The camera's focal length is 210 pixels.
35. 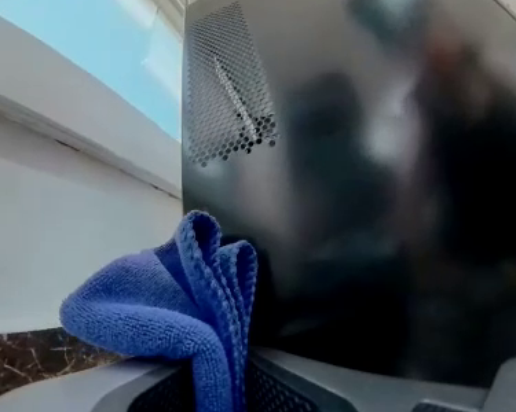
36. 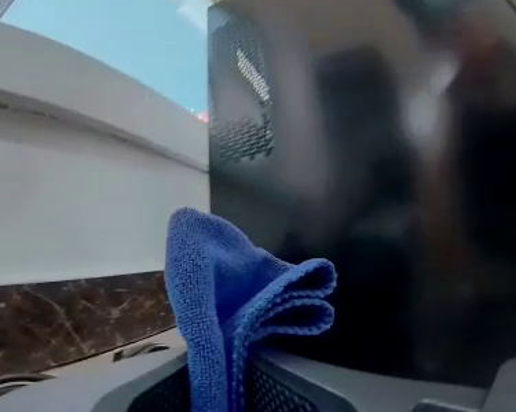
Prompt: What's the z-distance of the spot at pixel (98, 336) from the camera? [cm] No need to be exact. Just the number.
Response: 17

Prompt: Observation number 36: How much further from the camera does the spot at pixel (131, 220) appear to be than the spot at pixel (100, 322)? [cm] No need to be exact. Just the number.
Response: 8

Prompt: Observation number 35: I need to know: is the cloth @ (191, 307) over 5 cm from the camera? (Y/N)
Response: Y

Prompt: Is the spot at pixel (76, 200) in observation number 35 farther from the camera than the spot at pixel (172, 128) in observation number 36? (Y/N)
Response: N

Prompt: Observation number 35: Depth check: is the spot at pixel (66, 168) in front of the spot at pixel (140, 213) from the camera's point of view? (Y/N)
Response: Y

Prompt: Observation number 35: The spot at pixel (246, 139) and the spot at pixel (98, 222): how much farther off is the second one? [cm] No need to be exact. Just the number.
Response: 6

